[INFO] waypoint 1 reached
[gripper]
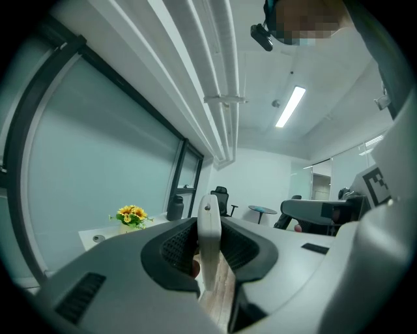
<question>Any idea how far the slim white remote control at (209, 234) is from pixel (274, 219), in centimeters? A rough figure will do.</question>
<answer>356 centimetres</answer>
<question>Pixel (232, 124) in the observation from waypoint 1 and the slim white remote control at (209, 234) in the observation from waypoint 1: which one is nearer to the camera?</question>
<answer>the slim white remote control at (209, 234) in the observation from waypoint 1</answer>
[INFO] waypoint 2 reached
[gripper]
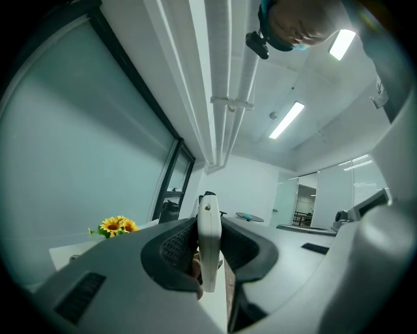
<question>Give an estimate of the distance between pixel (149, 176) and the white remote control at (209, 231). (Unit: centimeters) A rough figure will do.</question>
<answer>123 centimetres</answer>
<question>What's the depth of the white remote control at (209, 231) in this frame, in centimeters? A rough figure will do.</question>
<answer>8 centimetres</answer>
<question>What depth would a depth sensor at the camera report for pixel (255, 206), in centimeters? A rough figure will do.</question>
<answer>282 centimetres</answer>
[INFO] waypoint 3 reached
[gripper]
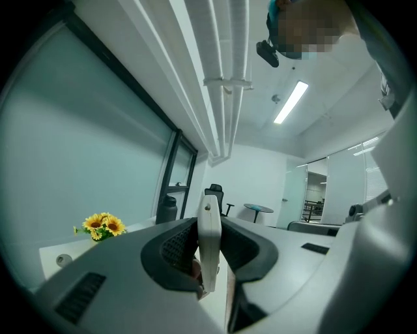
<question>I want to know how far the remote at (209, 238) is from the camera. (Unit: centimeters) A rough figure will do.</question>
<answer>8 centimetres</answer>
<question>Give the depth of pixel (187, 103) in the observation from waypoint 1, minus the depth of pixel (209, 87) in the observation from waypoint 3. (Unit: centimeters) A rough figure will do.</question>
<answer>23 centimetres</answer>
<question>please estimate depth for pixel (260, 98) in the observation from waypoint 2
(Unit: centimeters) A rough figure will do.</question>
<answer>177 centimetres</answer>
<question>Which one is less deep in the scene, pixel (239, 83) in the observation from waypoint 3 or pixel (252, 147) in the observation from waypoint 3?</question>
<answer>pixel (239, 83) in the observation from waypoint 3</answer>
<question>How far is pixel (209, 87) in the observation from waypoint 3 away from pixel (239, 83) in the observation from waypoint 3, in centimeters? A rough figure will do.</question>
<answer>28 centimetres</answer>
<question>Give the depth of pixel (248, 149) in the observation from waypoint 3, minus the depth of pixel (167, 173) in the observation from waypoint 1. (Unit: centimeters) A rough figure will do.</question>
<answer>161 centimetres</answer>
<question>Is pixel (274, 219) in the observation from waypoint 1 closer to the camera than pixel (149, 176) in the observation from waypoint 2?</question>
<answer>no</answer>
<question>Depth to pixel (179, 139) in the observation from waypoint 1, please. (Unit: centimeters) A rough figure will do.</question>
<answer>156 centimetres</answer>
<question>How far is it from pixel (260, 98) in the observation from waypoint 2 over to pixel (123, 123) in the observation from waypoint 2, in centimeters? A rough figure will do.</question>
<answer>251 centimetres</answer>
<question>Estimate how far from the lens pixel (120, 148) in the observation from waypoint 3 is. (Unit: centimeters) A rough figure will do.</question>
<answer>67 centimetres</answer>
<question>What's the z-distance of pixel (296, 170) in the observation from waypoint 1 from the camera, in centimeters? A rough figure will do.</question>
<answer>262 centimetres</answer>
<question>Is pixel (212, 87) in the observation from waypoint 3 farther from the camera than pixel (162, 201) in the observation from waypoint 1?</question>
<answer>no</answer>
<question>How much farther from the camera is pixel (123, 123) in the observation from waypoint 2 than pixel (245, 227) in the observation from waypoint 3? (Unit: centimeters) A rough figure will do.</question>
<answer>54 centimetres</answer>
